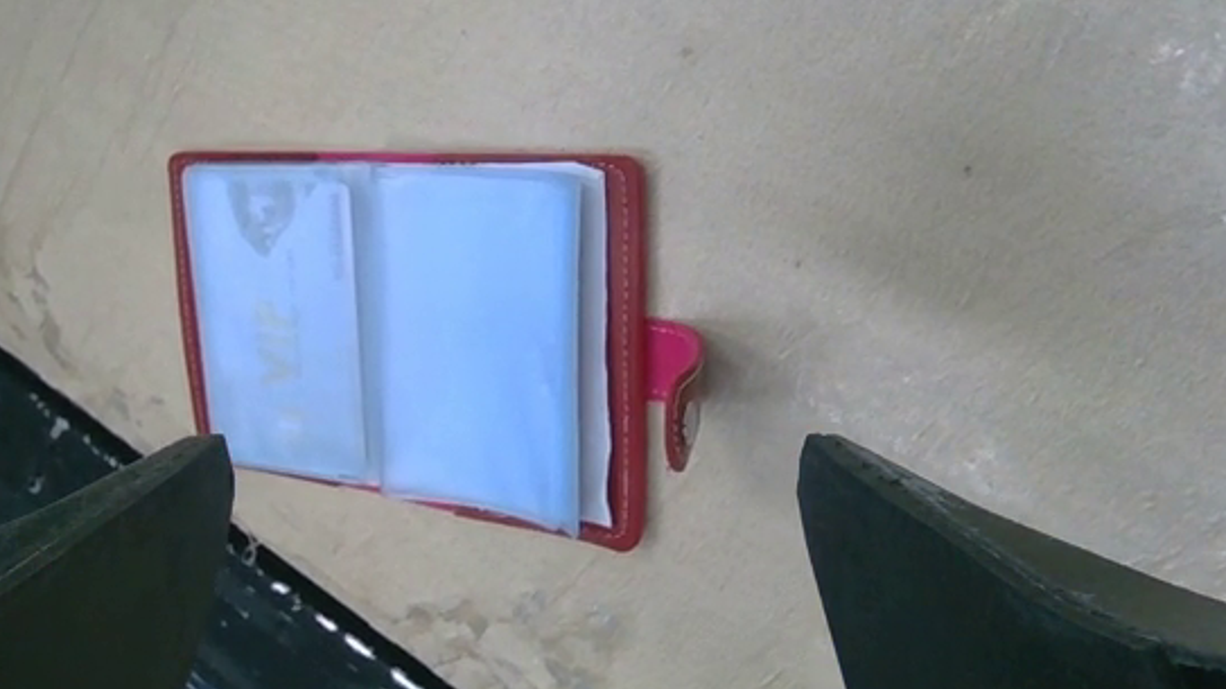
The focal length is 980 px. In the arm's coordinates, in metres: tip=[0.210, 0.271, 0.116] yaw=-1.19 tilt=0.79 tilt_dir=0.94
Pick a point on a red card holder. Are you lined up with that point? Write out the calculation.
Red card holder: pixel (653, 349)
Spot straight below the gripper: (712, 337)
Gap right in the picture ≈ -0.016 m
Gap up in the picture ≈ -0.004 m
Picture right, in the arm's axes = (cos(yaw), sin(yaw)) = (cos(-1.19), sin(-1.19)) = (0.372, -0.928)
Picture up, in the arm's axes = (-sin(yaw), cos(yaw)) = (0.928, 0.372)
Move = gap right * picture right + gap up * picture up = -0.016 * (0.372, -0.928) + (-0.004) * (0.928, 0.372) = (-0.010, 0.013) m
Target = tip + move = (0.210, 0.271) + (-0.010, 0.013) = (0.200, 0.284) m
Distance to move = sqrt((-0.010)^2 + 0.013^2) = 0.016 m
Lined up (within 0.02 m)? 0.016 < 0.02, so yes
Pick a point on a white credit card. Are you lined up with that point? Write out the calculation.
White credit card: pixel (267, 211)
Spot straight below the gripper: (712, 337)
Gap right in the picture ≈ -0.131 m
Gap up in the picture ≈ 0.026 m
Picture right, in the arm's axes = (cos(yaw), sin(yaw)) = (cos(-1.19), sin(-1.19)) = (0.372, -0.928)
Picture up, in the arm's axes = (-sin(yaw), cos(yaw)) = (0.928, 0.372)
Move = gap right * picture right + gap up * picture up = -0.131 * (0.372, -0.928) + 0.026 * (0.928, 0.372) = (-0.025, 0.131) m
Target = tip + move = (0.210, 0.271) + (-0.025, 0.131) = (0.185, 0.402) m
Distance to move = sqrt((-0.025)^2 + 0.131^2) = 0.133 m
Lined up (within 0.02 m)? 0.133 >= 0.02, so no
